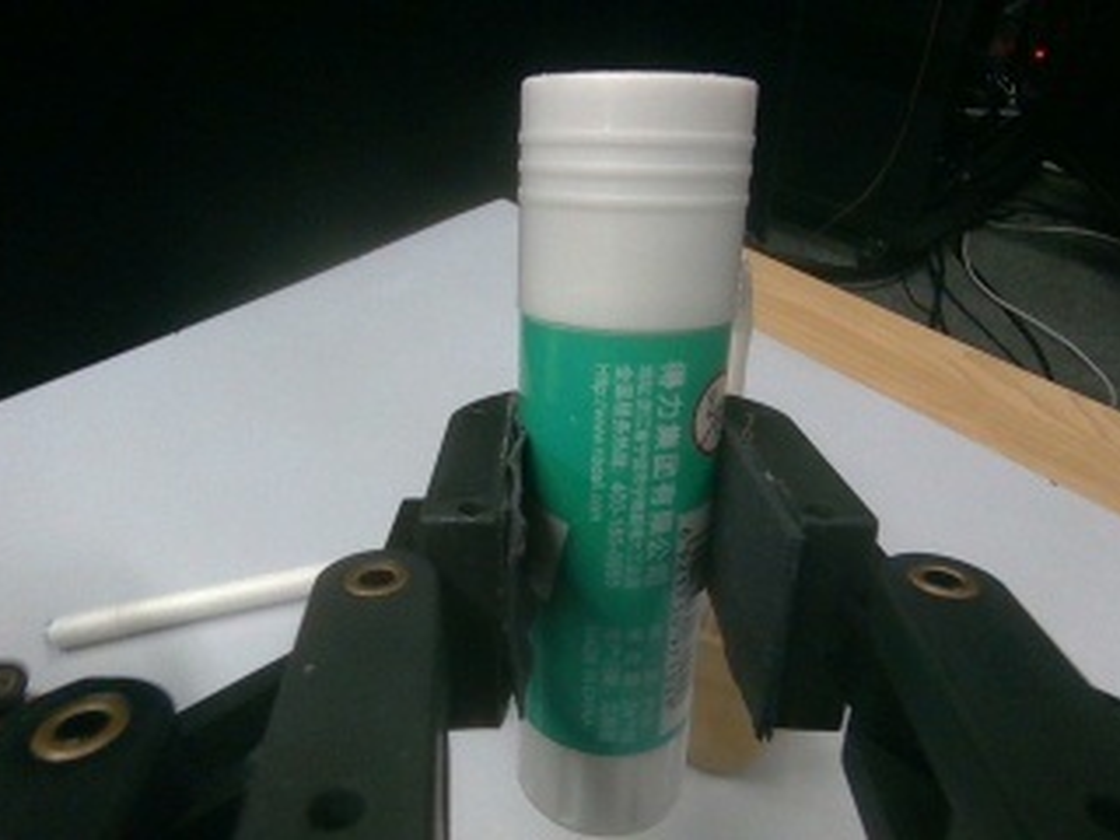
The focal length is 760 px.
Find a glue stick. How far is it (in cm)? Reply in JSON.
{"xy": [635, 138], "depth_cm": 7.8}
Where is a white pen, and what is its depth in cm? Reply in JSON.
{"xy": [113, 621], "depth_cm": 29.2}
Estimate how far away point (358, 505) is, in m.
0.343
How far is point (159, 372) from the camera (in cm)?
42.8
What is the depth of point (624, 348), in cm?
8.5
